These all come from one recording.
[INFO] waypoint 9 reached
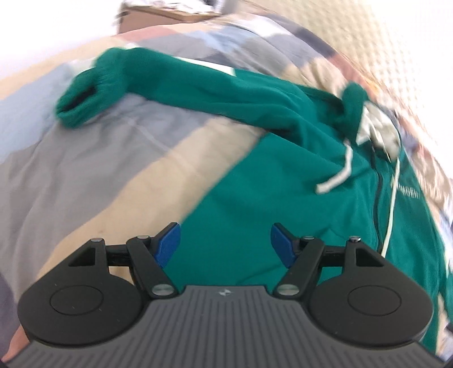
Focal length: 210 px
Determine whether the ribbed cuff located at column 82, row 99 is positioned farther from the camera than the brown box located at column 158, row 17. Nope
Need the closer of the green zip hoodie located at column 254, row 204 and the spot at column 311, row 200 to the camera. The green zip hoodie located at column 254, row 204 is nearer.
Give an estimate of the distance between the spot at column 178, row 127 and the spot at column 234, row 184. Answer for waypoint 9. Straight line: 12.5 cm.
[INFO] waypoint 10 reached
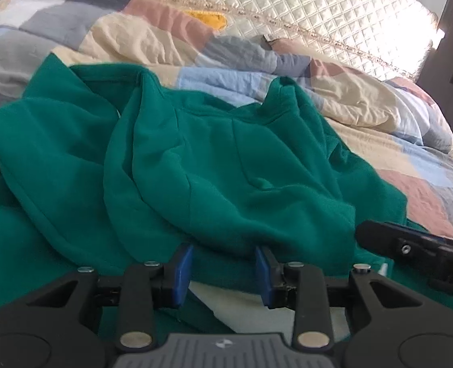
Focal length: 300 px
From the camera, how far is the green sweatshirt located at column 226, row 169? Roughly 30.2 cm.
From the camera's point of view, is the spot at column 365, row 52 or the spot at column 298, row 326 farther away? The spot at column 365, row 52 is further.
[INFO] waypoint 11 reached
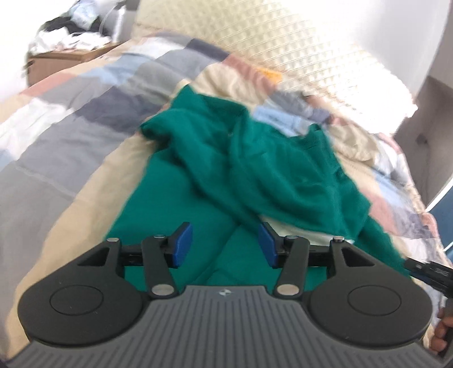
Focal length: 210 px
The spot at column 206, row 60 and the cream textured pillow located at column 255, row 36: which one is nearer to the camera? Pretty sure it's the spot at column 206, row 60.
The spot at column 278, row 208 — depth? Roughly 29.5 cm.
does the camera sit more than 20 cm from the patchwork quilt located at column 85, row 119 Yep
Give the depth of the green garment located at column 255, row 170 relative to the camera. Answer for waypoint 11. I'd say 32.5 cm.
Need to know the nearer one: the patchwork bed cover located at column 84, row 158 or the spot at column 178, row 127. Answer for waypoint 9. That would be the patchwork bed cover located at column 84, row 158.
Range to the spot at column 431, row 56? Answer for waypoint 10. The camera is 115.9 cm from the spot at column 431, row 56.
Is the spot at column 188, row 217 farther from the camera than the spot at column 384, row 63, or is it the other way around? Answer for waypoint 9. Looks like the spot at column 384, row 63.
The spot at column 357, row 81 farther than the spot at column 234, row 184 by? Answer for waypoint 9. The gap is 36.4 cm.
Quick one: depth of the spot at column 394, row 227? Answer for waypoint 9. Close to 32.4 cm.
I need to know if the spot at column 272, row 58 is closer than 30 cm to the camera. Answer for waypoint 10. Nope
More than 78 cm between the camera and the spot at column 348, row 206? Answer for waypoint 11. Nope
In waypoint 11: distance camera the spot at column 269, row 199 Estimated at 29.9 cm.
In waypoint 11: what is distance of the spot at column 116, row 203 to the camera The depth is 27.1 cm.
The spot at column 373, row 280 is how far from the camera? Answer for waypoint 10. Depth: 8.9 cm.
